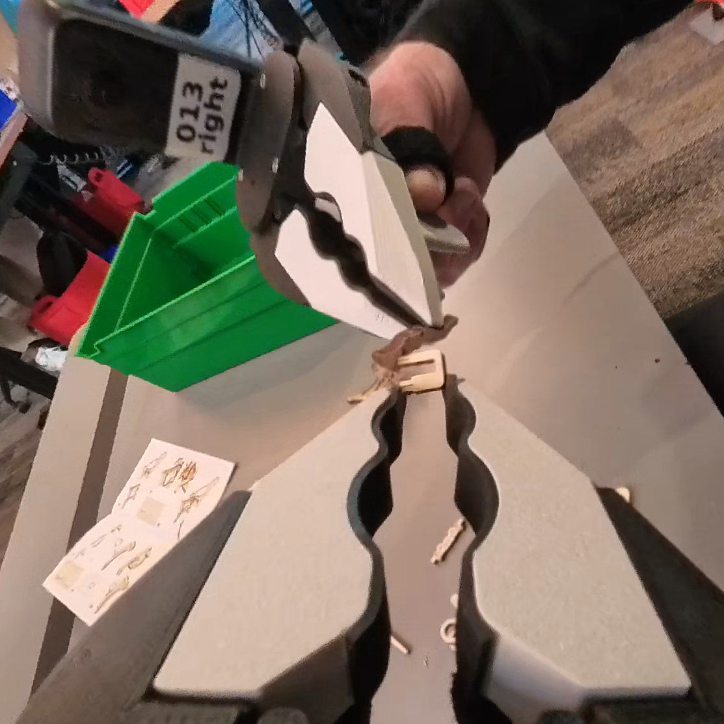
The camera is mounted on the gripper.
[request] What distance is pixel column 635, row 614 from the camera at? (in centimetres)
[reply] around 6.3 cm
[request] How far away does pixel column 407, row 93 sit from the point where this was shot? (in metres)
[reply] around 0.235 m
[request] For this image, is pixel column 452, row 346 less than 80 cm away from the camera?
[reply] yep
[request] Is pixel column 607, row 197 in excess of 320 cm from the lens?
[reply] nope
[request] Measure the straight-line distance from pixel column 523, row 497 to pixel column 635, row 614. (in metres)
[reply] around 0.028 m
